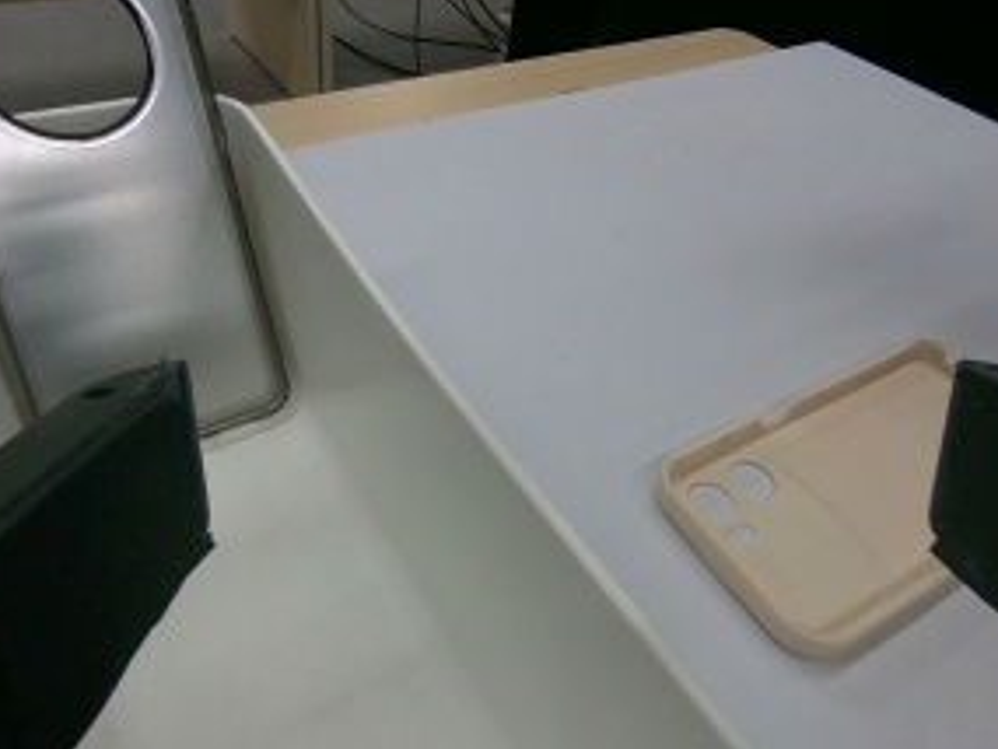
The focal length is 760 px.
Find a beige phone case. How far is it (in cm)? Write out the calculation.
Position in the image: (793, 495)
Edge pixels: (791, 401), (897, 625)
Size in pixels = √((897 − 791)² + (625 − 401)²) = 248 px
Physical size ≈ 9.3 cm
Distance from the camera = focal length × physical size / size in pixels = 760 × 9.3 / 248 = 28.5 cm
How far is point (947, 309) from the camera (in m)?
0.380
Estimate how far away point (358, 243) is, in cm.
36.3
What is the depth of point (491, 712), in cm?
20.6
